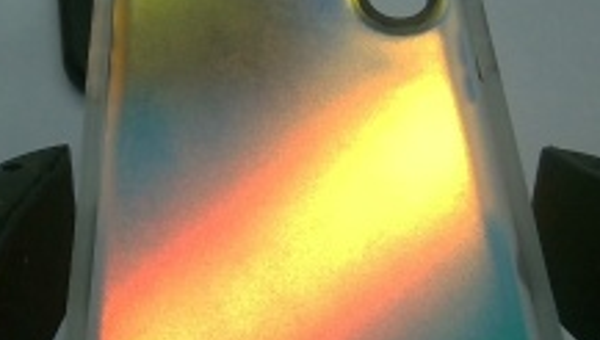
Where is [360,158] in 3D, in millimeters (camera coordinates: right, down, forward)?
(9, -2, 91)

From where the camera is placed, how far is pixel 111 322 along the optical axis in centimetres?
8.0

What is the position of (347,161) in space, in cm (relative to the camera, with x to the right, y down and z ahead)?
(0.7, -0.1, 9.1)

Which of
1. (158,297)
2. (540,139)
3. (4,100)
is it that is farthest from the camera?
(540,139)

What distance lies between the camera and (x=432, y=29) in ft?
0.33

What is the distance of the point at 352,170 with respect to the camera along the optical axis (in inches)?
3.55

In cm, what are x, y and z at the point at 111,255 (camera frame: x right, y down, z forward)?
(-2.7, 1.2, 8.4)

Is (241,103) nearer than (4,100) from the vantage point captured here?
Yes

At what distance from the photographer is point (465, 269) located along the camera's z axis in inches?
3.36

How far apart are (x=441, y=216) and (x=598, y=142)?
0.16 m

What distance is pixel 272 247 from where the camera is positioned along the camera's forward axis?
8.5cm

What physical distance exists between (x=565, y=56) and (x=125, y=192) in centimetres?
20.3

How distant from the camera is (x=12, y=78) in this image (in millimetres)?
172

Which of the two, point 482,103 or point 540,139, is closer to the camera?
point 482,103

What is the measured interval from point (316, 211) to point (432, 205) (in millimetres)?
17

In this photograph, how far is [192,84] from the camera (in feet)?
0.31

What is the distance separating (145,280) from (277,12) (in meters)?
0.05

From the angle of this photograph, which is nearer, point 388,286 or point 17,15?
point 388,286

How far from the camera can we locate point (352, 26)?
0.10 meters

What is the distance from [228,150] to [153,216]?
0.59 inches

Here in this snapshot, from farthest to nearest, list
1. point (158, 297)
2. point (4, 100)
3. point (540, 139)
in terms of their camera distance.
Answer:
point (540, 139), point (4, 100), point (158, 297)

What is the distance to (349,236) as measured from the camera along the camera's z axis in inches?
3.40
